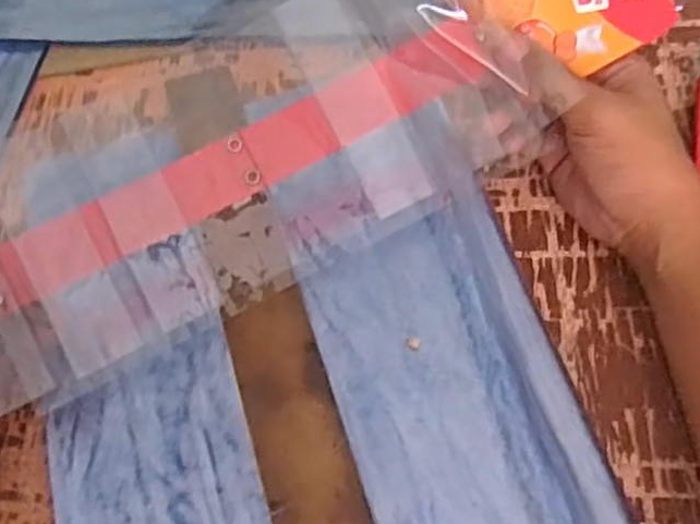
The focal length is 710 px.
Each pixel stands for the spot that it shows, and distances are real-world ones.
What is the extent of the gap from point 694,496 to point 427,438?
0.13 meters

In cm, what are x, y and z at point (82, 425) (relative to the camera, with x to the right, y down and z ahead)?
(-14.6, 8.8, 39.1)

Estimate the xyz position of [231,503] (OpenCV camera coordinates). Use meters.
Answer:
(-0.060, 0.121, 0.367)

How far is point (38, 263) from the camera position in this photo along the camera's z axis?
1.234 ft

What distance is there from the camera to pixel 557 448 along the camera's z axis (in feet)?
1.18

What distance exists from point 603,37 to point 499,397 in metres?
0.21

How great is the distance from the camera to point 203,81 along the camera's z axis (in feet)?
1.61

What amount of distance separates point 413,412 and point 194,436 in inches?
4.61

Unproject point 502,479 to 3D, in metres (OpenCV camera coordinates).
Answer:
(0.075, 0.106, 0.362)

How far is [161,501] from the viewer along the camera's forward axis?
14.60 inches

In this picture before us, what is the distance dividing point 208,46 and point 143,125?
83 millimetres

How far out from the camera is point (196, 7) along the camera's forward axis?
0.53 meters

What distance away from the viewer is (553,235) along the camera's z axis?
16.95 inches

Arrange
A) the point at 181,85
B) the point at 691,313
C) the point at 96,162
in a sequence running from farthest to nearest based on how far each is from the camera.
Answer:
the point at 181,85 → the point at 96,162 → the point at 691,313

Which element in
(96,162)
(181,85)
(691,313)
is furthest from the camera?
(181,85)

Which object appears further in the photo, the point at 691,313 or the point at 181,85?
the point at 181,85

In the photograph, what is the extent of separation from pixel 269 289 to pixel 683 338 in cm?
21.7

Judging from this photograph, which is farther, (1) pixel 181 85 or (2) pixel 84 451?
(1) pixel 181 85

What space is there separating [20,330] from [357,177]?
7.90 inches

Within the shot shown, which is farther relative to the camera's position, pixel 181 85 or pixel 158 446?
pixel 181 85

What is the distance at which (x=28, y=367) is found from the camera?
0.37m

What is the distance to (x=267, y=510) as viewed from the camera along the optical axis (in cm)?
36.3

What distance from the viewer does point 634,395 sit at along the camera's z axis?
0.39 meters
